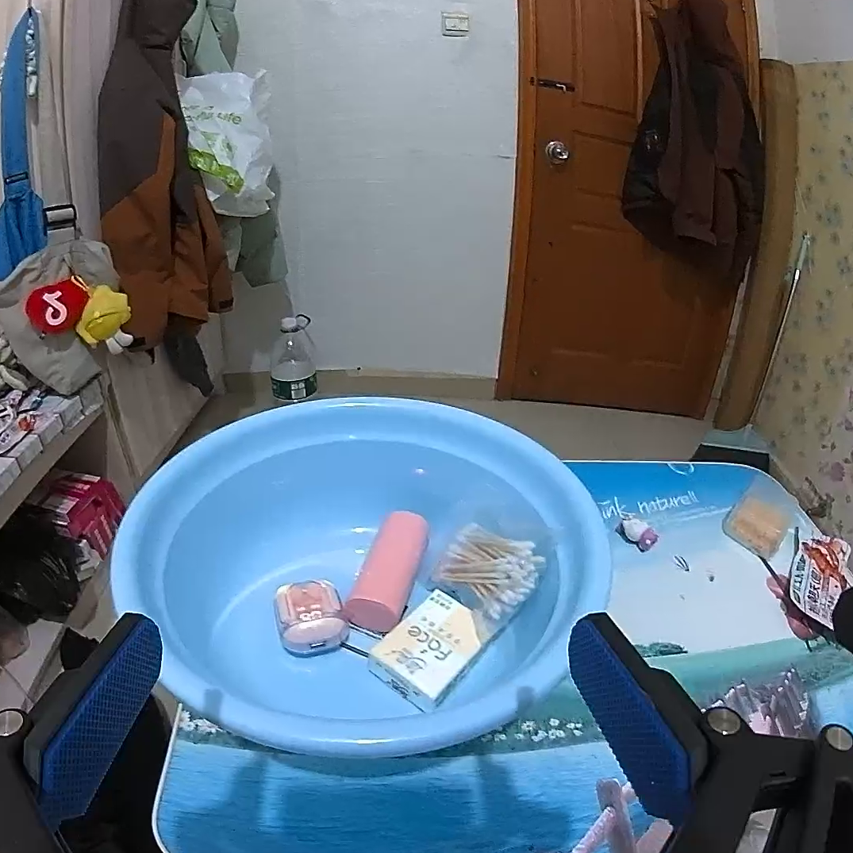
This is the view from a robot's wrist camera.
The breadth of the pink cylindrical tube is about 1.3 in.
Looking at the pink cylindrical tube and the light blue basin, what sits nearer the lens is the pink cylindrical tube.
